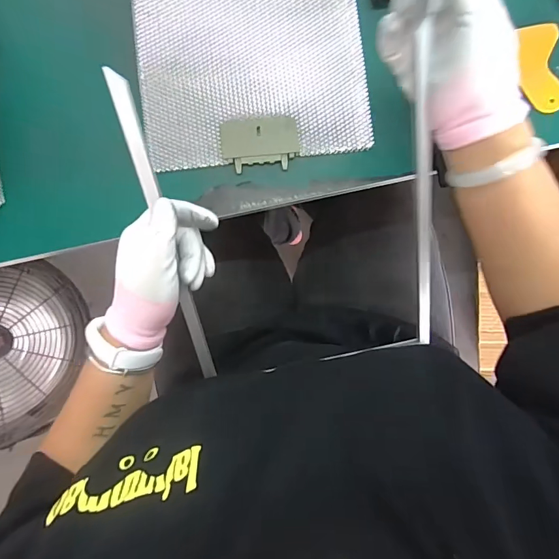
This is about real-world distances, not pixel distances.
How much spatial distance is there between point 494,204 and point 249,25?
331 mm

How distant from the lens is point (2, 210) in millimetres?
448

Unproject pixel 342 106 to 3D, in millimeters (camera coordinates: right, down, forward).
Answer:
(72, -197, 435)

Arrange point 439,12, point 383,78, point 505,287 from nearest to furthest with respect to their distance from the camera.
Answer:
point 439,12 < point 505,287 < point 383,78

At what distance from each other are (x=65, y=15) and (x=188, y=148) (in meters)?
0.260

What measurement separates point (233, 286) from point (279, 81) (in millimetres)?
282

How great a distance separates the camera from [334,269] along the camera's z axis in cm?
60.7

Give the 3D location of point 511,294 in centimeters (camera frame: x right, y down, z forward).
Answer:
(20.8, 1.3, 35.0)

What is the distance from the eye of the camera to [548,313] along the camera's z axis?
33.2cm

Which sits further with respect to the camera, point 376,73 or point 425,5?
point 376,73

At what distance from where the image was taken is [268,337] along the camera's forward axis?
0.526 m

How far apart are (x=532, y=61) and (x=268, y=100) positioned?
0.307 m

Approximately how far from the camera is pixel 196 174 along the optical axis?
1.443ft

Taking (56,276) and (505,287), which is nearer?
(505,287)

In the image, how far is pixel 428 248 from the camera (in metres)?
0.399

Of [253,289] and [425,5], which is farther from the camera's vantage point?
[253,289]

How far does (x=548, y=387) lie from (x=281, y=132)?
0.343m

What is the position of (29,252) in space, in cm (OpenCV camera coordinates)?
(-28.8, -3.3, 46.4)

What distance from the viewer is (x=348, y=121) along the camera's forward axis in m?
0.434

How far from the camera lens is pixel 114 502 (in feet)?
0.847

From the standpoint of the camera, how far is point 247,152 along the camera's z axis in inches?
17.18

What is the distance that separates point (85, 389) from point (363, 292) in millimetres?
375

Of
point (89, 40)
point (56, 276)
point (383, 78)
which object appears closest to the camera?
point (383, 78)
